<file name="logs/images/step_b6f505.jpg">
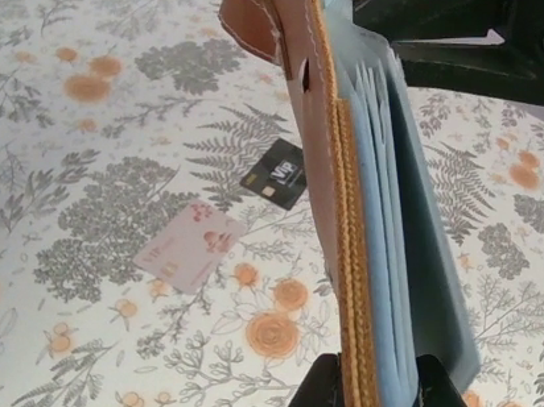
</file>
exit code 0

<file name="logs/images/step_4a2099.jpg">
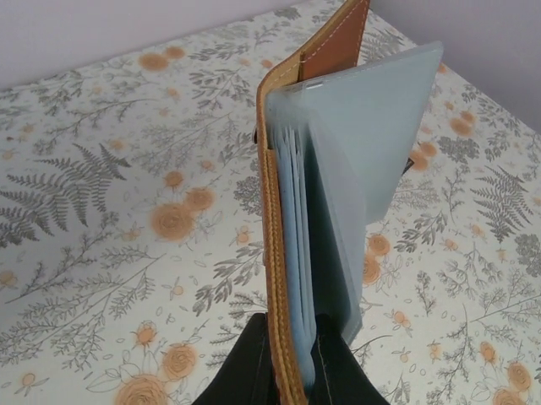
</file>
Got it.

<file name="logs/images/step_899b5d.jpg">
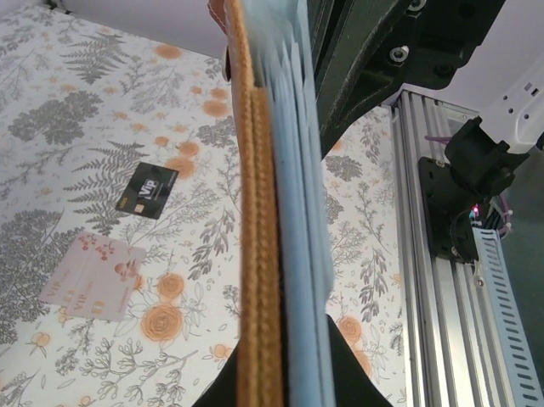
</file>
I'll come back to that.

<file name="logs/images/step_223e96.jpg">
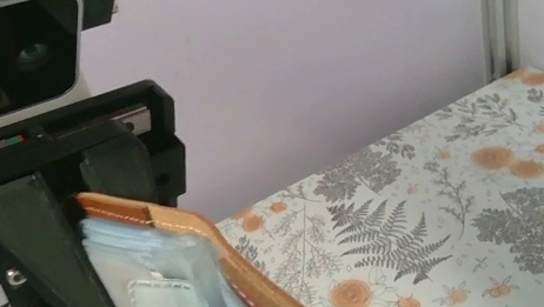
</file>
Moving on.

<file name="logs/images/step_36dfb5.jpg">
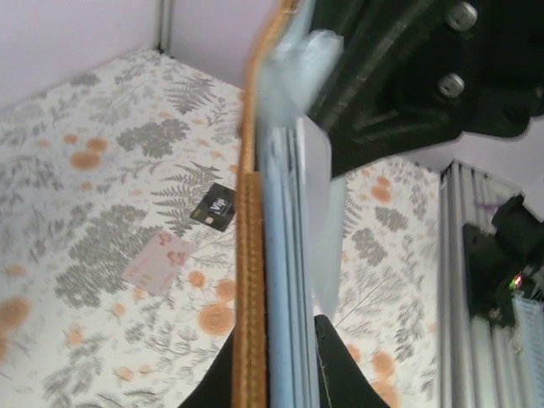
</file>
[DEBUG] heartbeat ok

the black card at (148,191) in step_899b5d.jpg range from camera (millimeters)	473
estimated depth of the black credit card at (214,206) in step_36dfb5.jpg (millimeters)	534
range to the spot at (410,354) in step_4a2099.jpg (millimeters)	372
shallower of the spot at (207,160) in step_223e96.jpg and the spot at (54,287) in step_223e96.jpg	spot at (54,287) in step_223e96.jpg
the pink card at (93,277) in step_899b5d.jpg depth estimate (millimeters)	389
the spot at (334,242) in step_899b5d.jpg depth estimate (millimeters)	480
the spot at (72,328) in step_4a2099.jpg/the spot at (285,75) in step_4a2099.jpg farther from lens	spot at (72,328) in step_4a2099.jpg
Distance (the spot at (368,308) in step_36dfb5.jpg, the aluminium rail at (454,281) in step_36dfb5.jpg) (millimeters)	171
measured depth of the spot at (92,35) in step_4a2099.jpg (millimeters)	478
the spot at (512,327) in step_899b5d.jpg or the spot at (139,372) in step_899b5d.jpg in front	spot at (139,372) in step_899b5d.jpg
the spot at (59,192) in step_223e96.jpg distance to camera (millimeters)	152
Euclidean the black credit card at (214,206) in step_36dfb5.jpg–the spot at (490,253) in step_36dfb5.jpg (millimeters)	420
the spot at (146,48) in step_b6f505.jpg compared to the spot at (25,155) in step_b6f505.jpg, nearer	spot at (25,155) in step_b6f505.jpg
